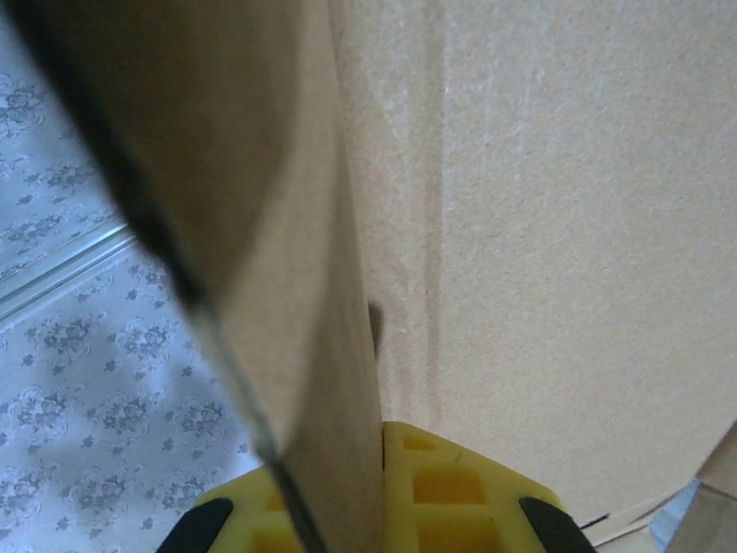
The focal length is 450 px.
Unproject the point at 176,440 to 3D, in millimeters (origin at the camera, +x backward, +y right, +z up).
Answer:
(-532, -230, -195)

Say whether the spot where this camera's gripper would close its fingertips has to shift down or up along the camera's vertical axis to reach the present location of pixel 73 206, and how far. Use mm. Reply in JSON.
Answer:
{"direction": "up", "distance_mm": 107}

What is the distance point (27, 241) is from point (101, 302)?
0.364 feet

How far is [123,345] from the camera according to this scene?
1.760 ft

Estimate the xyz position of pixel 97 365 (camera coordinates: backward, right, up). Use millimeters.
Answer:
(-525, -321, -105)

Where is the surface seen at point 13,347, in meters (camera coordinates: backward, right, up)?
(-0.508, -0.407, -0.080)

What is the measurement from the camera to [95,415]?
20.32 inches

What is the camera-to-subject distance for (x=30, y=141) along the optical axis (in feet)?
1.115

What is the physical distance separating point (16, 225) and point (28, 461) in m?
0.267

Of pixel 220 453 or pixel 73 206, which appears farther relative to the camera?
pixel 220 453

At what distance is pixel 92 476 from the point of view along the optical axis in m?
0.505

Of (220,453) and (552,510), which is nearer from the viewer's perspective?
(552,510)

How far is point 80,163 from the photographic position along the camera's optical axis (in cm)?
40.1

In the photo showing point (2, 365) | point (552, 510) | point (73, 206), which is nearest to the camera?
point (552, 510)

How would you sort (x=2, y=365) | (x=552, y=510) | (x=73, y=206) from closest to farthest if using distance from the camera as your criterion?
(x=552, y=510)
(x=73, y=206)
(x=2, y=365)

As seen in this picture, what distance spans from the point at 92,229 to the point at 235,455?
1.038 feet

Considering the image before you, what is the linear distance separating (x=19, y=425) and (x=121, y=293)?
178mm

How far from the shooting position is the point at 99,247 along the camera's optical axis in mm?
529

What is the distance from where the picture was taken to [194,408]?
54.3cm

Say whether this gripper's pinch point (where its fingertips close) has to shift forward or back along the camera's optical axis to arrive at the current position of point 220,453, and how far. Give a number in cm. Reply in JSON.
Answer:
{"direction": "forward", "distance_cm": 44.7}

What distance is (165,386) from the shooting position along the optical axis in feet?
1.769

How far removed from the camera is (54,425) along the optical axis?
19.87 inches

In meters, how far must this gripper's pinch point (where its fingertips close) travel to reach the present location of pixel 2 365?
0.587

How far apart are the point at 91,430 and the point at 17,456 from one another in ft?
0.244

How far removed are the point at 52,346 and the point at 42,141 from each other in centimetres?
27.7

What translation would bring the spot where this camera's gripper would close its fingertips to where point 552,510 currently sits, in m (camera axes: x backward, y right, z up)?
(0.033, 0.023, 0.004)
